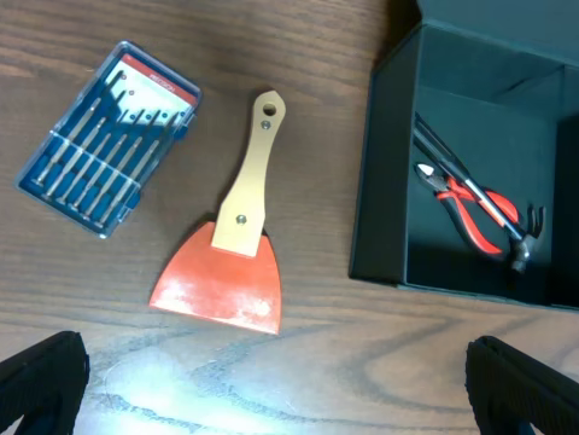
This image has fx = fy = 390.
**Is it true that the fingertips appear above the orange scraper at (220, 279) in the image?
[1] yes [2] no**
2

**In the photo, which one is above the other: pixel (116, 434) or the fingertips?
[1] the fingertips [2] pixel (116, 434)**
1

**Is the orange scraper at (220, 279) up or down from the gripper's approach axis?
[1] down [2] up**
1

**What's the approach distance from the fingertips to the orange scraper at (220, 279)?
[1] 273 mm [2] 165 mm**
2

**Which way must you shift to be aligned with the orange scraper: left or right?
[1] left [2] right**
1

